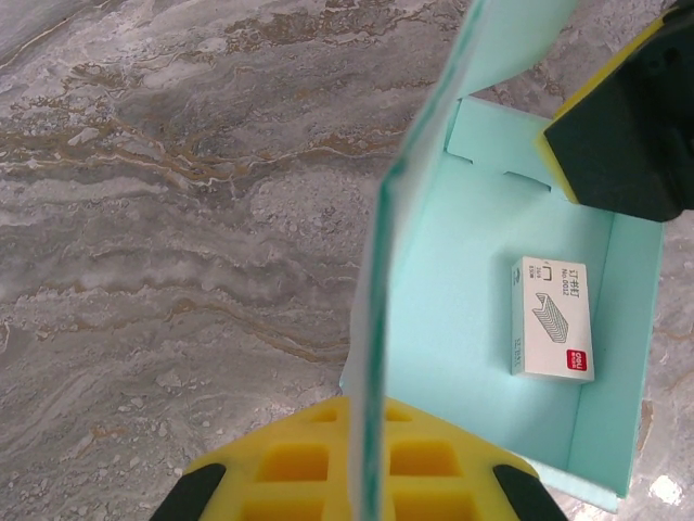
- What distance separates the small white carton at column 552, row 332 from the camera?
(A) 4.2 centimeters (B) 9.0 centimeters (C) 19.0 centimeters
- (C)
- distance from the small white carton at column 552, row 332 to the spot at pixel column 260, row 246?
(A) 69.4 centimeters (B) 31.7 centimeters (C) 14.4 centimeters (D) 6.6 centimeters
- (C)
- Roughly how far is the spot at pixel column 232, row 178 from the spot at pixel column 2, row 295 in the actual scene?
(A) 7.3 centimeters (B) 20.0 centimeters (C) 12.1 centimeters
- (C)
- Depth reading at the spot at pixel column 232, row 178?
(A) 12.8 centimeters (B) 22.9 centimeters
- (B)
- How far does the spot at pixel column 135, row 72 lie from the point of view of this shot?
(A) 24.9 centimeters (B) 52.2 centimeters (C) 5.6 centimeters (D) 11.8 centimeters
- (A)
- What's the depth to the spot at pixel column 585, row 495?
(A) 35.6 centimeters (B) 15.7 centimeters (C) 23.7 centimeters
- (B)
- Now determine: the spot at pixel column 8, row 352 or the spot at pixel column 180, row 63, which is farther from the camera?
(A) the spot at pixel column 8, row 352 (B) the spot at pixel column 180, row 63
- (B)
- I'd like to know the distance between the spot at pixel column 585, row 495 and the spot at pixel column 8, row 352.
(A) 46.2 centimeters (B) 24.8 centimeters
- (B)
